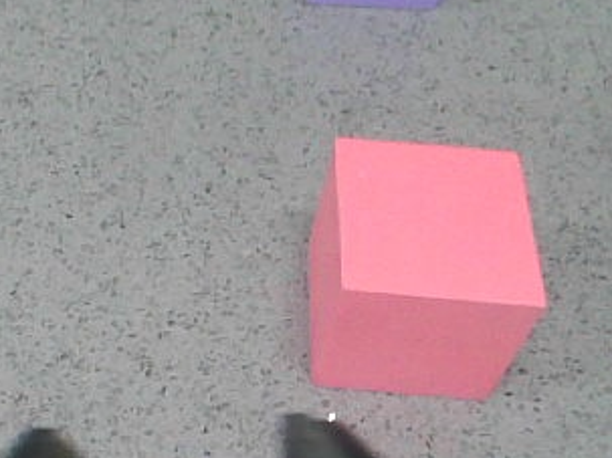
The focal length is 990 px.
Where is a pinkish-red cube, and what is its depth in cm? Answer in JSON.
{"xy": [427, 287], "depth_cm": 28.9}
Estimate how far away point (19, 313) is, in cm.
34.8
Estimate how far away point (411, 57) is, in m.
0.435
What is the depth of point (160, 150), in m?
0.396
